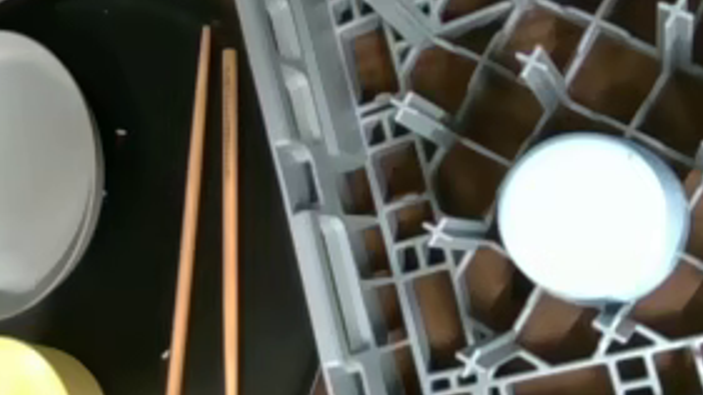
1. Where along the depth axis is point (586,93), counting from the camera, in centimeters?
Point (586,93) sits about 39.0 cm away.
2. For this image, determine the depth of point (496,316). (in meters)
Around 0.403 m.
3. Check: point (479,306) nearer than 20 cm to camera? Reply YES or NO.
NO
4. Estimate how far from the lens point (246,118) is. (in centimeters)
About 46.3 cm from the camera.
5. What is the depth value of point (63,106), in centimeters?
I'd say 50.5 cm.
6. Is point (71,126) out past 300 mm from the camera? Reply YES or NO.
YES
